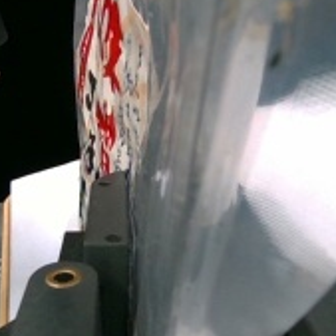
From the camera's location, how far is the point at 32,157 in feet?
4.20

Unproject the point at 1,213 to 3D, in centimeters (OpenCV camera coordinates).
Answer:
(-60.7, 16.6, 151.7)

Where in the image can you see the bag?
(181, 88)

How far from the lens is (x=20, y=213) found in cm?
41.1

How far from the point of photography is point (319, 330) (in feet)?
0.21

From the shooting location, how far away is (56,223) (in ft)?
1.27

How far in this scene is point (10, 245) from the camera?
378mm

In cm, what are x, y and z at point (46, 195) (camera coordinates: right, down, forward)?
(-12.3, 2.8, 42.7)

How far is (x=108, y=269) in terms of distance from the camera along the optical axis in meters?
0.08

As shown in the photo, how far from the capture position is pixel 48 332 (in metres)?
0.06

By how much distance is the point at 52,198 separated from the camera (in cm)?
42.3
